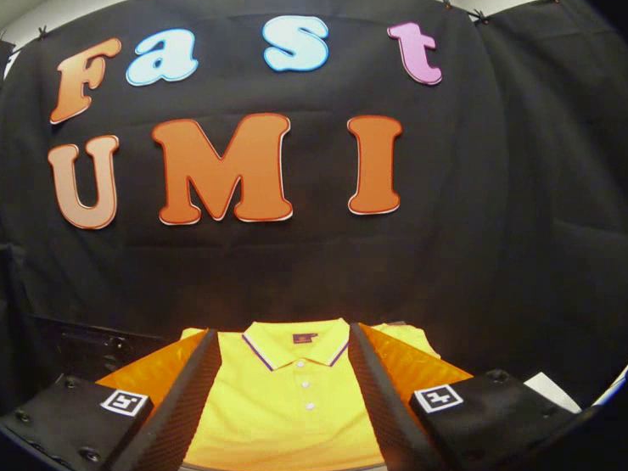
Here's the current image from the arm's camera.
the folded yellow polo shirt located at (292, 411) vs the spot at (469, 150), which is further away the spot at (469, 150)
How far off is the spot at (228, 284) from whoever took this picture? 786 mm
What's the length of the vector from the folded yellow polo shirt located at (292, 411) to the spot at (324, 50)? 959 mm
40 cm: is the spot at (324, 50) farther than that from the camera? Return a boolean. true
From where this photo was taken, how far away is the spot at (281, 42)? 613 mm
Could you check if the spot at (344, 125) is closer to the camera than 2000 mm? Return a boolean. true
